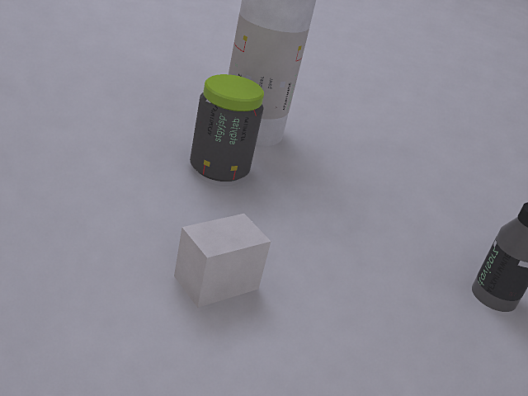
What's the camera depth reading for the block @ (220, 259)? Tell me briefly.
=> The depth is 0.529 m.
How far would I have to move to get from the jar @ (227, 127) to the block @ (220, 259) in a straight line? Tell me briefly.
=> 0.202 m or so.
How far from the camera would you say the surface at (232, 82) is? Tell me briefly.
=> Maybe 0.703 m.
